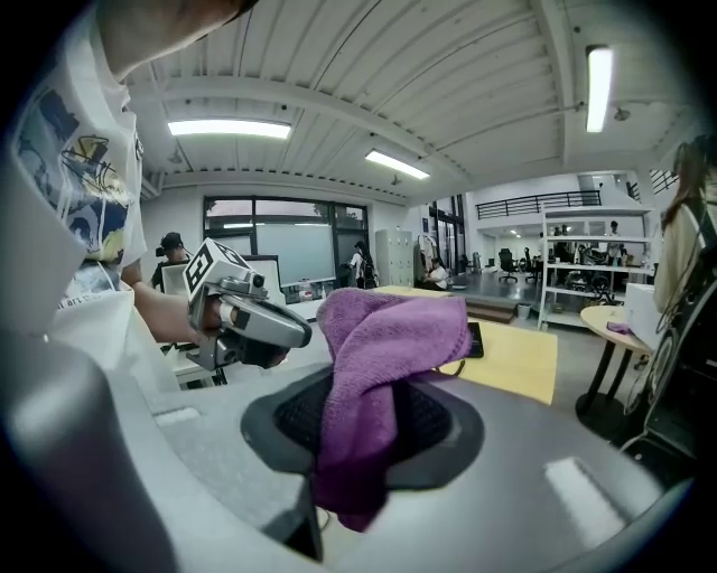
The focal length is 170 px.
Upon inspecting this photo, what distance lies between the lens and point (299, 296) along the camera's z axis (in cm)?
324.3

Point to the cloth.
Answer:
(381, 359)

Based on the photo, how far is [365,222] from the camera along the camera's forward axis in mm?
4114

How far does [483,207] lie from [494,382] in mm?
9191

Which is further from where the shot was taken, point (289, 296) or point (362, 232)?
point (362, 232)

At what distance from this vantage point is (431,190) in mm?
3727

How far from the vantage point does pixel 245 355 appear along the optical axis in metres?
0.190

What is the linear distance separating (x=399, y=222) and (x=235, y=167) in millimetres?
3835

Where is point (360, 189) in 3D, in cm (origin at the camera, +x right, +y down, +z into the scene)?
(-9.8, -211.8, 354.9)

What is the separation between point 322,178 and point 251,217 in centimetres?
156.8

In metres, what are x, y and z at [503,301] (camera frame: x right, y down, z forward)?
(2.654, 0.346, 2.715)

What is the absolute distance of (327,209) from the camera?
11.725 feet

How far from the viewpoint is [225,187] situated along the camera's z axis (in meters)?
2.242

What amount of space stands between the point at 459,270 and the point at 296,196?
6.541 m

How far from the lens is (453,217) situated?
611.6 cm

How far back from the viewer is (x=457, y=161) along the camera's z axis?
2.434m

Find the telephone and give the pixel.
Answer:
(474, 340)

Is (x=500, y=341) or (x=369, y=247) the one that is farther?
(x=369, y=247)

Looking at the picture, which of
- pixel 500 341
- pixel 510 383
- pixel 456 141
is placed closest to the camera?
pixel 510 383
